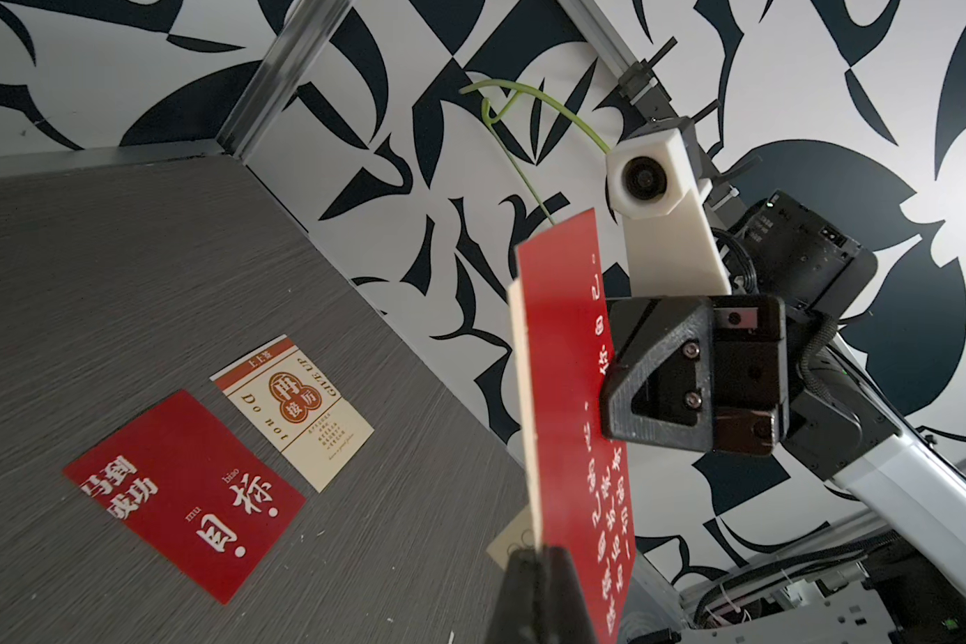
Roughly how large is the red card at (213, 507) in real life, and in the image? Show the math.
True span: about 14.3 cm
Edges: (121, 429), (265, 552)
Span in pixels = sqrt((265 - 121)^2 + (552 - 429)^2) = 189 px
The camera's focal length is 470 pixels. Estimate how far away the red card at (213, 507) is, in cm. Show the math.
Depth = focal length * true span / span in pixels = 470 * 14.3 / 189 = 35.6 cm
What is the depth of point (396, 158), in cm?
66.9
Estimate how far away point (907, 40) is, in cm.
50.8
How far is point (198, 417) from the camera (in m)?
0.407
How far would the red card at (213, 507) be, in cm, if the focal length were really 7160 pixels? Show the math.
Depth = focal length * true span / span in pixels = 7160 * 14.3 / 189 = 541.7 cm
